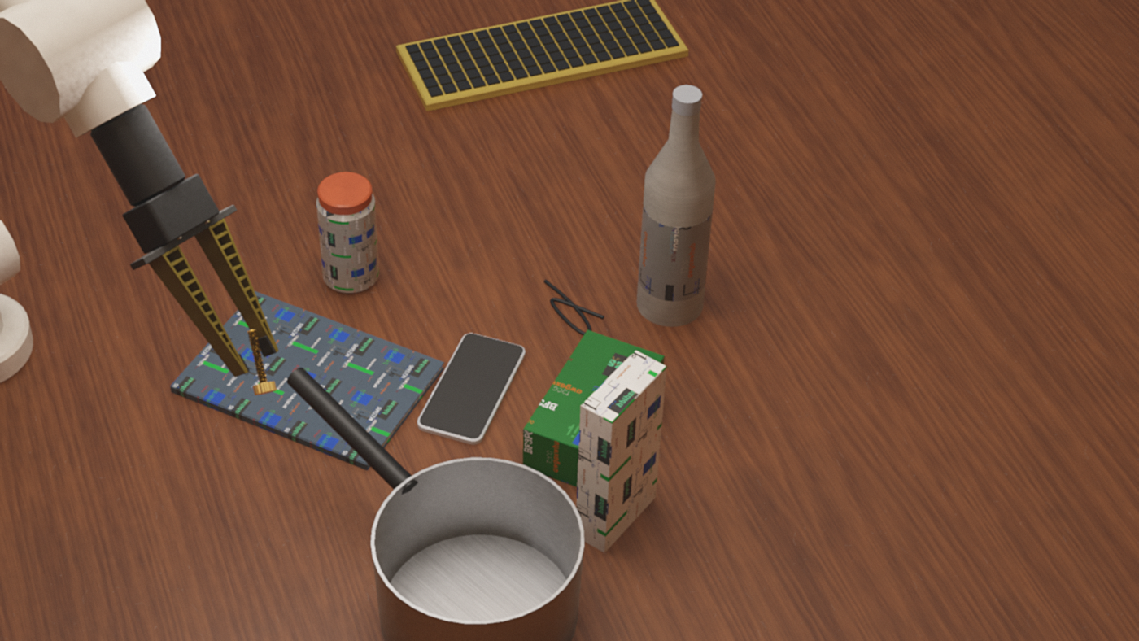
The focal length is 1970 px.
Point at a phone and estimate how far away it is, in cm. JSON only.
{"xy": [471, 389], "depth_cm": 213.2}
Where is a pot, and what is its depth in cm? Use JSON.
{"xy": [465, 543], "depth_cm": 198.5}
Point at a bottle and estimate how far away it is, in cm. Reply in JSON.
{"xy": [676, 220], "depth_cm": 210.8}
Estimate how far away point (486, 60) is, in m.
2.54
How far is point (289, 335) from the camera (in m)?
2.18
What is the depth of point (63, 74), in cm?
159.1
